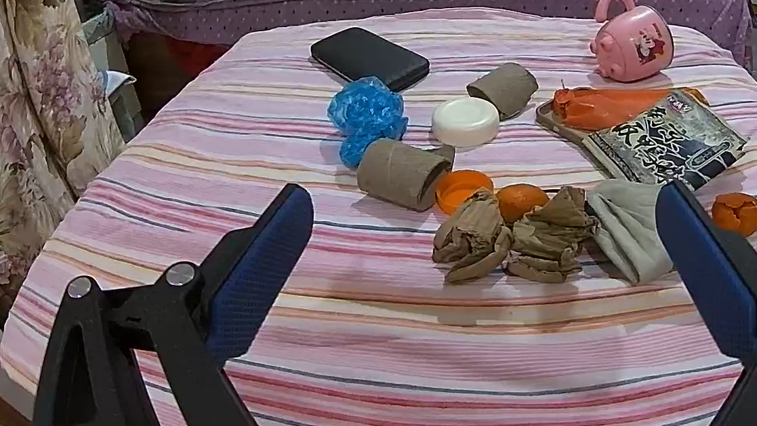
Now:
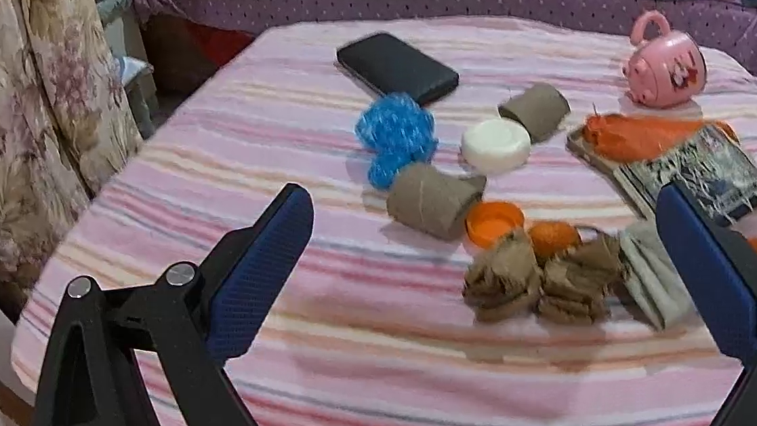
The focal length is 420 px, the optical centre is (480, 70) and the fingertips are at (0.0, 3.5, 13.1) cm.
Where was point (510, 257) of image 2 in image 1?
[475, 216]
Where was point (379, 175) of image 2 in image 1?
[350, 153]
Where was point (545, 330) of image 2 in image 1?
[516, 289]
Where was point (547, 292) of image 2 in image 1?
[516, 250]
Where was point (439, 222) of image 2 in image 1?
[408, 192]
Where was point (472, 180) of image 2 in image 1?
[440, 152]
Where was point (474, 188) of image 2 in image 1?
[441, 158]
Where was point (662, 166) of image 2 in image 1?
[630, 130]
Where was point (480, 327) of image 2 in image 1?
[450, 289]
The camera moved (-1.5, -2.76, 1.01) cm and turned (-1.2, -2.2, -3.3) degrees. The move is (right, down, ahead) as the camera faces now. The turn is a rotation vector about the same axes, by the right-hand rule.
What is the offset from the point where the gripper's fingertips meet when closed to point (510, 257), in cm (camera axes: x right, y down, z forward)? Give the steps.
Match in image 1: (475, 216)
Lens distortion: too large to triangulate
Depth ≈ 21.4 cm
Right of the camera ≈ 1.6 cm
Down from the camera ≈ 10.3 cm
Offset = (right, down, depth) - fingertips = (1.6, 10.3, 21.4) - (0.0, 3.5, 13.1) = (1.6, 6.8, 8.3) cm
Would closing now pinch that exact spot? no
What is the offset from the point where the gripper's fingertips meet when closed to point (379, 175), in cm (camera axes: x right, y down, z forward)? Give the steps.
Match in image 1: (350, 153)
Lens distortion: small
Without the rotation = (350, 153) rotated by (1.2, 2.2, 3.3) degrees = (364, 136)
Parallax in y = 136 - 175 = -39 px
Pixels from centre = 136 - 70 = 66 px
Depth = (focal length · move down - pixels from centre · move ahead) / parallax = (420 · (-2.76) - 66 · 1.01) / (-39) = (-1159.2 - 66.66) / (-39) = -1225.86 / (-39) = 31.4 cm
Right of the camera ≈ -8.0 cm
Down from the camera ≈ 8.2 cm
Offset = (right, down, depth) - fingertips = (-8.0, 8.2, 31.4) - (0.0, 3.5, 13.1) = (-8.0, 4.7, 18.3) cm
Would closing now pinch that exact spot? no
